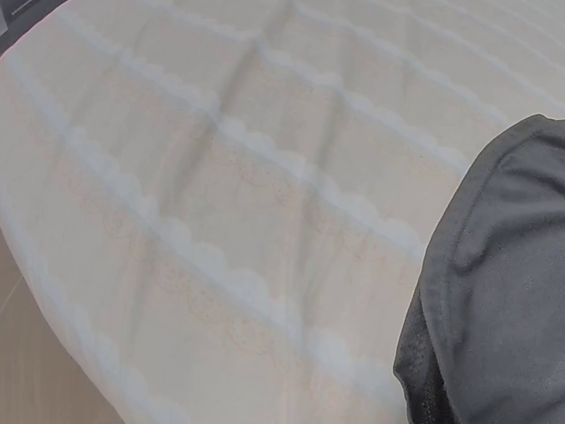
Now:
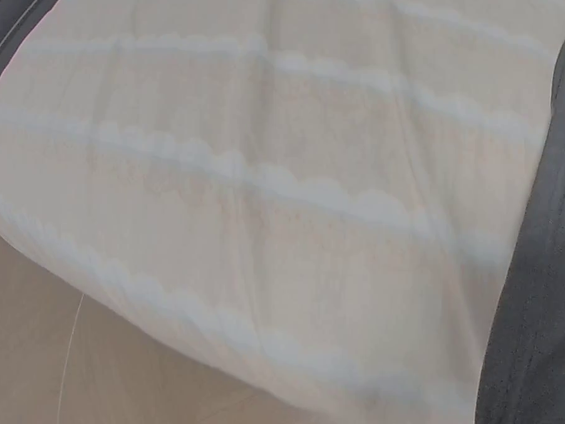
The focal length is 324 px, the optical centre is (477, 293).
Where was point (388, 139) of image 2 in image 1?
[279, 225]
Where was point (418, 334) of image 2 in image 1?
[245, 415]
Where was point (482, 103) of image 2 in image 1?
[380, 209]
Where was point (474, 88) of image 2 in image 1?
[378, 193]
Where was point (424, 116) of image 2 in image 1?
[320, 211]
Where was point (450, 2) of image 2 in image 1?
[394, 104]
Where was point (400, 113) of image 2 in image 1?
[300, 203]
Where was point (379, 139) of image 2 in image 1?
[272, 223]
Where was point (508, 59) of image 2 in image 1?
[424, 170]
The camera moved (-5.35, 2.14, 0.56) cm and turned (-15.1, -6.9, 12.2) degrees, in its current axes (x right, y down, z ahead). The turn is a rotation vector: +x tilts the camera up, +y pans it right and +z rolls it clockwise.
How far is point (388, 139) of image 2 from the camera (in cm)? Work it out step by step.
Same point in image 1: (279, 225)
Lens distortion: too large to triangulate
Estimated depth ≈ 15.4 cm
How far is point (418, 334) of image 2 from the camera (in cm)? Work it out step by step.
Same point in image 1: (245, 415)
Lens distortion: too large to triangulate
Estimated depth ≈ 14.3 cm
